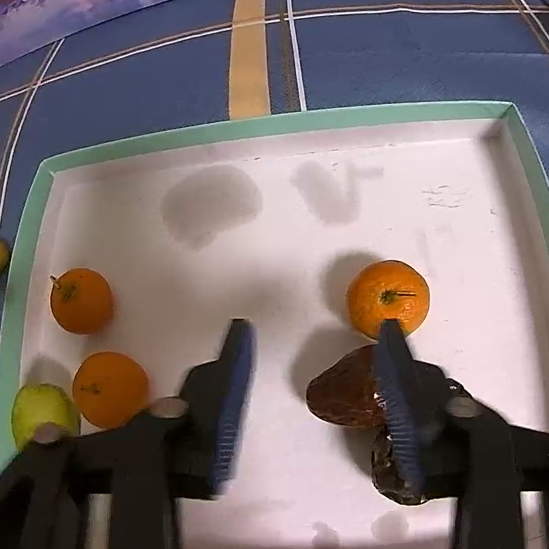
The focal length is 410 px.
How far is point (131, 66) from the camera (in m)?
0.287
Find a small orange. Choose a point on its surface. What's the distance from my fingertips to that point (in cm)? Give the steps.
Where the fingertips would meet: at (315, 337), depth ≈ 12.9 cm
Small orange: at (389, 289), depth ≈ 16.7 cm
Forward = object depth − fingertip depth = 16.7 − 12.9 = 3.8 cm
Right of the fingertips ≈ 3.1 cm
Down from the fingertips ≈ -1.0 cm
Distance = √(forward² + right² + down²) = √(3.8² + 3.1² + (-1.0)²) = 5.0 cm
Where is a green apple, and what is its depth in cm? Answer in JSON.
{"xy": [39, 404], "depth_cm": 15.6}
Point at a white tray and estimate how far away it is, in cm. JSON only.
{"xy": [255, 219], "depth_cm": 21.9}
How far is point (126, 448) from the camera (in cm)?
6.1
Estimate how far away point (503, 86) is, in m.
0.240
